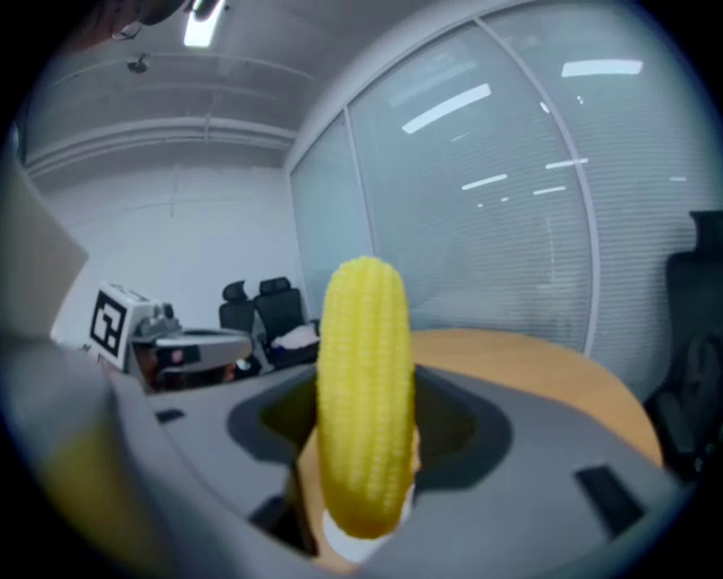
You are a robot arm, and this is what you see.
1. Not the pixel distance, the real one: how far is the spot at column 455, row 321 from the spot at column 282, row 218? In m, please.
2.09 metres.
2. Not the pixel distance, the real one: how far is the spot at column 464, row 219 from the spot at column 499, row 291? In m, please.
0.35 metres.
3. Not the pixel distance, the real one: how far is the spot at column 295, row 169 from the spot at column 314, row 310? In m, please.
1.67 metres.
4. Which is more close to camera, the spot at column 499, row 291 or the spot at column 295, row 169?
The spot at column 499, row 291.
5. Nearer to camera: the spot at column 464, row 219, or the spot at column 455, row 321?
The spot at column 464, row 219.
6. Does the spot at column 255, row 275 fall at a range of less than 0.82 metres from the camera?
No.
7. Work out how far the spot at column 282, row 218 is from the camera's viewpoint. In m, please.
1.90 metres.
